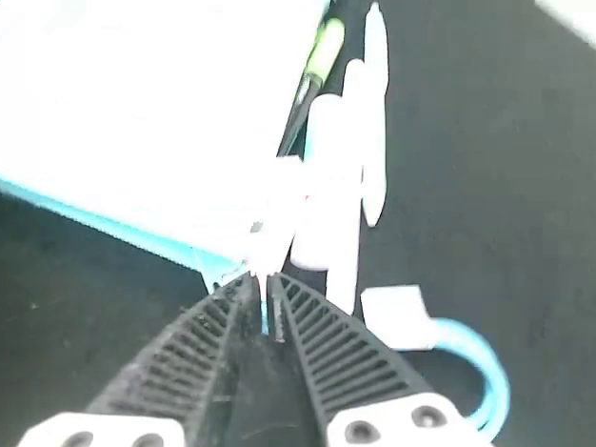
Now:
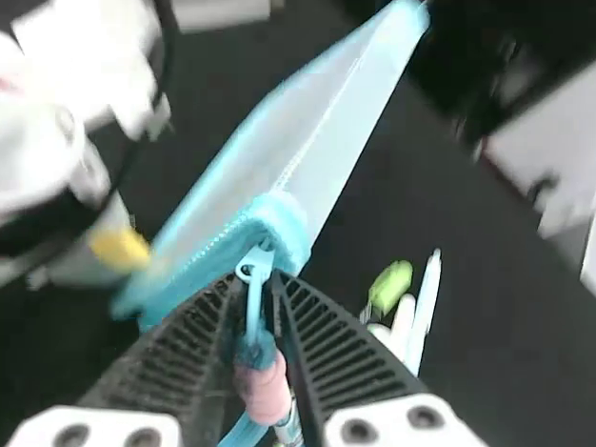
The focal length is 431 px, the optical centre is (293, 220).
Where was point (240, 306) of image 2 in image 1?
on the gripper
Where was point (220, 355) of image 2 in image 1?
on the gripper
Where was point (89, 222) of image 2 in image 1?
out of view
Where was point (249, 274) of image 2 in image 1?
moved
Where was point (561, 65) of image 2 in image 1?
out of view
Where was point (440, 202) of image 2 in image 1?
out of view
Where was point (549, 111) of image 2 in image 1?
out of view
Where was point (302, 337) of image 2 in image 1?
on the gripper
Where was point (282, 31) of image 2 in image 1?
out of view
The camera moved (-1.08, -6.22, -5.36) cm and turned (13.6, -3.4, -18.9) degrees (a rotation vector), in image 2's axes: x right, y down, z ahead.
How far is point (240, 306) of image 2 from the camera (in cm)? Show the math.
In image 1: it moves with the camera, so can't triangulate
Depth ≈ 11.7 cm
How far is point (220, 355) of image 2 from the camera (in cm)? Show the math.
In image 1: it moves with the camera, so can't triangulate
Depth ≈ 9.7 cm
